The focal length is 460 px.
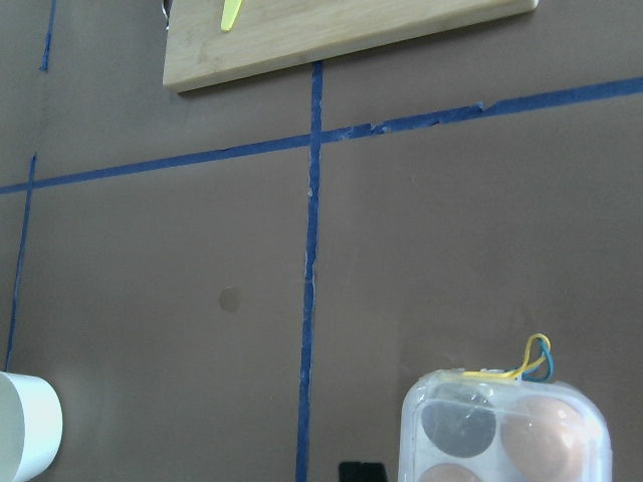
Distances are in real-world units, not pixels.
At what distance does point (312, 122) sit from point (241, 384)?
225mm

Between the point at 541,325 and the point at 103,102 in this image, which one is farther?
the point at 103,102

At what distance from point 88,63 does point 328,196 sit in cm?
37.3

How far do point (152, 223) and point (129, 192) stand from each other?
0.051m

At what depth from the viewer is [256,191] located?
0.402 m

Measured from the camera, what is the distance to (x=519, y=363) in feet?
0.943

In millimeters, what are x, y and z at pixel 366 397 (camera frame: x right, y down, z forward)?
(31, 113, 331)

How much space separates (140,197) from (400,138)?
0.277 meters

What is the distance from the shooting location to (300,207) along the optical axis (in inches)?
14.89

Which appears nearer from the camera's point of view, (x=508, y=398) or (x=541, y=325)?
(x=508, y=398)

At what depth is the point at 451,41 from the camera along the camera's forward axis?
0.335m

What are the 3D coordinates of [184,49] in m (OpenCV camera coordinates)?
(-0.133, -0.182, 0.445)

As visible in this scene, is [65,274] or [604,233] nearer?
[604,233]

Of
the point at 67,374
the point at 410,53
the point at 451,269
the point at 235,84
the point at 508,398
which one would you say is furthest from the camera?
the point at 67,374

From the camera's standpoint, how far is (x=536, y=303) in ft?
0.944

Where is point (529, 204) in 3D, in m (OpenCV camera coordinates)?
(0.132, -0.022, 0.297)

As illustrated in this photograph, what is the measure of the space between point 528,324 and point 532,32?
0.632ft

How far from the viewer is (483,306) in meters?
0.302

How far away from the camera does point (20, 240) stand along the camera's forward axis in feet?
1.858

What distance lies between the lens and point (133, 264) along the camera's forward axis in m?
0.465

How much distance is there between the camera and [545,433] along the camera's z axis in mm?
237

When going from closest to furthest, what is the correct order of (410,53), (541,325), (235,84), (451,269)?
(541,325)
(451,269)
(410,53)
(235,84)

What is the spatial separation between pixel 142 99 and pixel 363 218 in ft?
0.964
